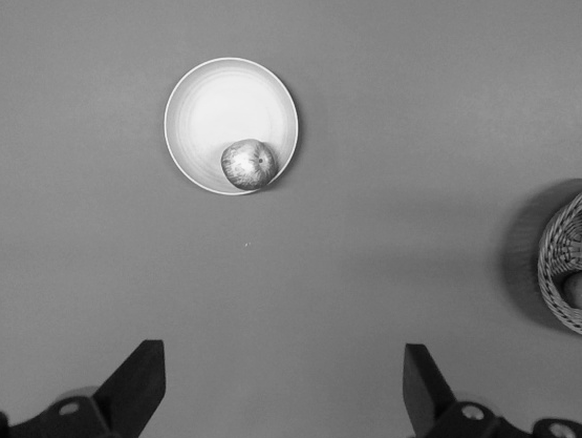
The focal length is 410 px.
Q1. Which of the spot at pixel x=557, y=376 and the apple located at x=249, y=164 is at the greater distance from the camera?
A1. The spot at pixel x=557, y=376.

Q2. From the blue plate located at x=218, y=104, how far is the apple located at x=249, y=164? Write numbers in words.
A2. Twelve centimetres.

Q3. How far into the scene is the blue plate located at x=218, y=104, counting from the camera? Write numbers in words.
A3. Sixty-two centimetres.

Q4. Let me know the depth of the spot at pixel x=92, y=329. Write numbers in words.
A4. Seventy centimetres.

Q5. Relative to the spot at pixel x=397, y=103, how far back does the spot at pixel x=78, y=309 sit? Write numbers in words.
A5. Nine centimetres.

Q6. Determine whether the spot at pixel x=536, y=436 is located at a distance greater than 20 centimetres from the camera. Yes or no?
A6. No.

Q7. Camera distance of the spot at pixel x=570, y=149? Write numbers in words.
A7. Sixty centimetres.

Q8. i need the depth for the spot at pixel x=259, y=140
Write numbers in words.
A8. Sixty-two centimetres.

